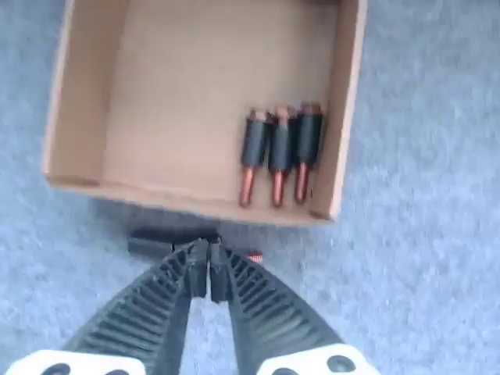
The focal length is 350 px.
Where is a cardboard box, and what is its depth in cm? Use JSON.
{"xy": [160, 78], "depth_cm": 29.2}
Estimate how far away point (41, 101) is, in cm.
30.6
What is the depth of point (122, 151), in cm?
28.9
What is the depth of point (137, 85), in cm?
29.2
